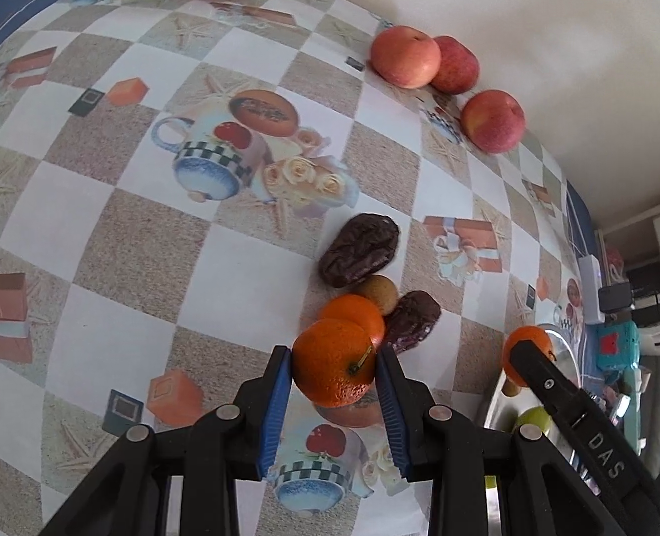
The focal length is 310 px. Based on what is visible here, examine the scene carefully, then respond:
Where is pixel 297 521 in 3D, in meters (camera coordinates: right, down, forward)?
(-0.020, 0.152, 0.138)

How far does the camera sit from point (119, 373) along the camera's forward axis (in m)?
0.123

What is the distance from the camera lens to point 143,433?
0.060 meters

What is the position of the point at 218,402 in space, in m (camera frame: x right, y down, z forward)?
(-0.058, 0.070, 0.142)

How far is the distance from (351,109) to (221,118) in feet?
0.350

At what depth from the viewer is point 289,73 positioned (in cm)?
21.4

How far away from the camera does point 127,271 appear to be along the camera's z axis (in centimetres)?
13.8

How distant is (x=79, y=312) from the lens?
0.396ft

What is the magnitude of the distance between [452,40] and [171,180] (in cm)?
33.7

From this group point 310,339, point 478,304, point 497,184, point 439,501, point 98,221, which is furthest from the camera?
point 497,184

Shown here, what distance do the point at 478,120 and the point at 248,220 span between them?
0.889 feet

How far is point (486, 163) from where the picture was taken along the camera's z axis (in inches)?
12.14

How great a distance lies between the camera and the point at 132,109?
6.07 inches

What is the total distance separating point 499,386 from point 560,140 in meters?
0.492

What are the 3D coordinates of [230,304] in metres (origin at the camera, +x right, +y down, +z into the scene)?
(-0.054, 0.020, 0.160)

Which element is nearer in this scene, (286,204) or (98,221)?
(98,221)

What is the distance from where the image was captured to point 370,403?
18.1cm

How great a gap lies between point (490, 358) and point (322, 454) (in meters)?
0.172

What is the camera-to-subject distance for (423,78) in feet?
0.833

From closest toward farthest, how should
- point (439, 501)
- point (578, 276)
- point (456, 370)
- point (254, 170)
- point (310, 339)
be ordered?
point (439, 501) < point (310, 339) < point (254, 170) < point (456, 370) < point (578, 276)

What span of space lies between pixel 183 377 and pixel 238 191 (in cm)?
11.2

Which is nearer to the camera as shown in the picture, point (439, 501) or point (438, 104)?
point (439, 501)

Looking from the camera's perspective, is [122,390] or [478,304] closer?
[122,390]
